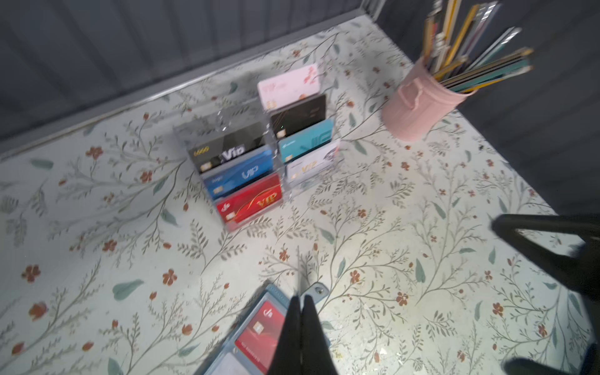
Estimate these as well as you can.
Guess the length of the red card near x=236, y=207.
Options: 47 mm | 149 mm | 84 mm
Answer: 84 mm
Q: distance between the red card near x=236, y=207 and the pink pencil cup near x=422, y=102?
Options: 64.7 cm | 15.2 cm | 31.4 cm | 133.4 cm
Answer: 31.4 cm
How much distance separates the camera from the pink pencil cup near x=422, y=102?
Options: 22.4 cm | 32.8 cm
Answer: 32.8 cm
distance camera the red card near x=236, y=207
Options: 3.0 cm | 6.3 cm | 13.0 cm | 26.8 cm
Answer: 26.8 cm
